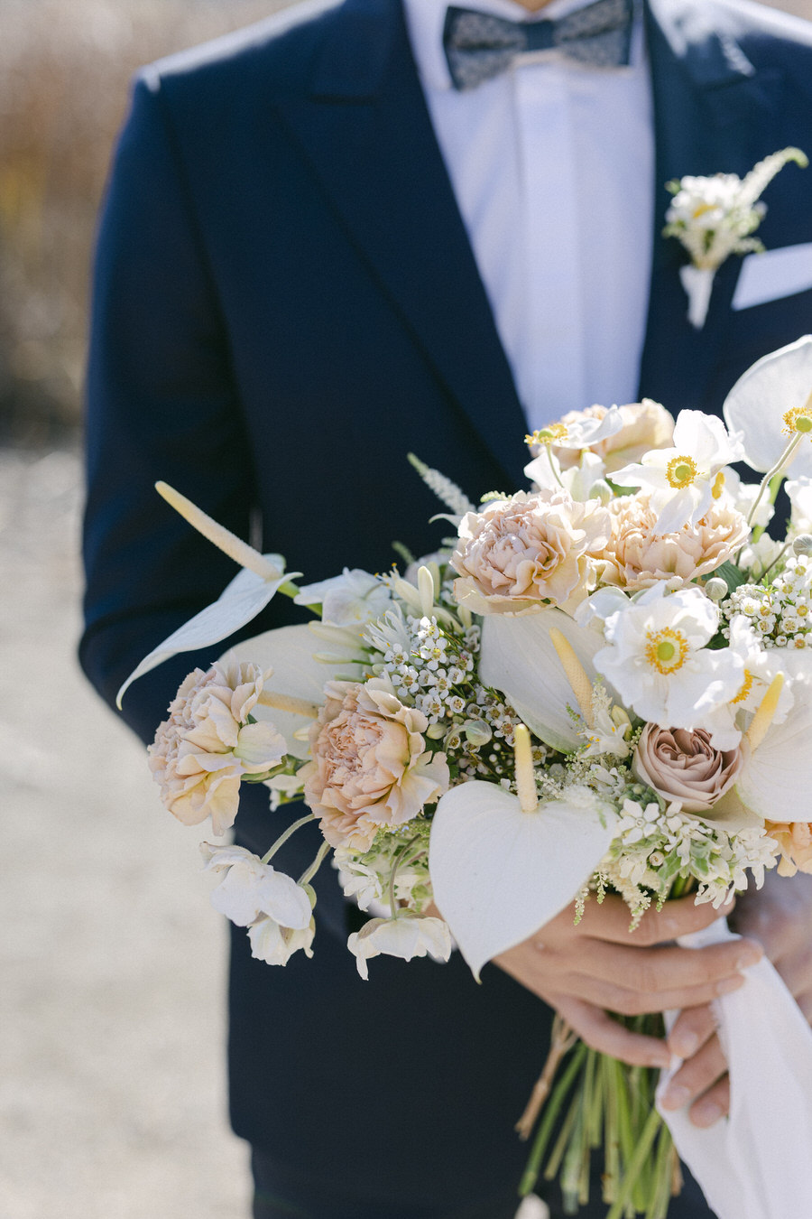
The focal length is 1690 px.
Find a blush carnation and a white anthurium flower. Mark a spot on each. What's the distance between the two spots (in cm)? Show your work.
Blush carnation: at (213, 744), depth ≈ 83.4 cm
White anthurium flower: at (512, 863), depth ≈ 80.2 cm
Gap in the image plane ≈ 15.5 cm
Depth gap = 83.4 − 80.2 = 3.2 cm
Total distance = √(gap in the image plane² + depth gap²) = √(15.5² + 3.2²) = 15.8 cm
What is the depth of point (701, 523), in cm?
84.0
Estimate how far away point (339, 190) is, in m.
1.202
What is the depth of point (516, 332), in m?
1.231
